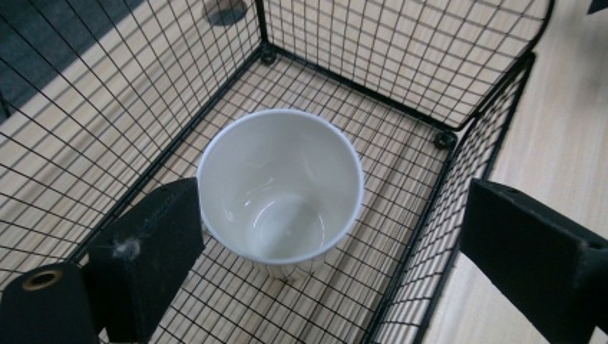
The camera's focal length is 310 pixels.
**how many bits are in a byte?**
eight bits

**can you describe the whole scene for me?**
a plain white cup stands upright in a black wire mesh basket, and it looks empty. the basket rests on a light wood-look surface, with a dark floor or carpet showing in the top left corner. two black gripper fingers reach in from the left and right edges.

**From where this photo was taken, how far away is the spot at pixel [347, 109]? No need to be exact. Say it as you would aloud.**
eleven inches

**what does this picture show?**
a white cup sits inside a black wire basket, with dark gripper fingers on either side of the view.

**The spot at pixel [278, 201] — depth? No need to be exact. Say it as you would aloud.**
nine inches

